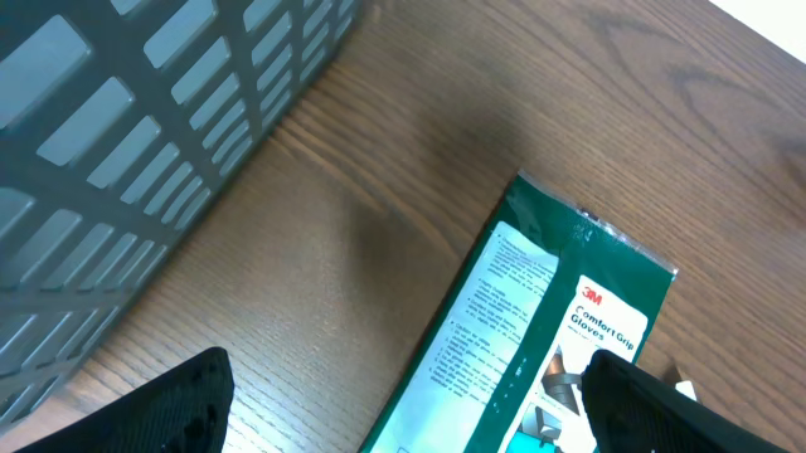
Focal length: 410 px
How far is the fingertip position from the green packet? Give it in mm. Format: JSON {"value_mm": 212}
